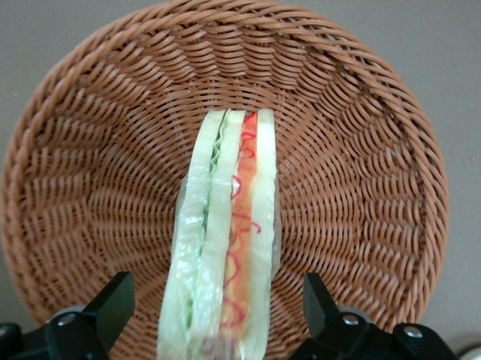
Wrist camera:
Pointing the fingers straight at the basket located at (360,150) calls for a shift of 3.9 inches to the right and 2.7 inches up.
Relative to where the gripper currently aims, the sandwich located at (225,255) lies 0.2 inches to the right and 0.9 inches up.
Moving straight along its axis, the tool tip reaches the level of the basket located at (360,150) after 2.4 inches.
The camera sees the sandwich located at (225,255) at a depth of 5.5 inches.
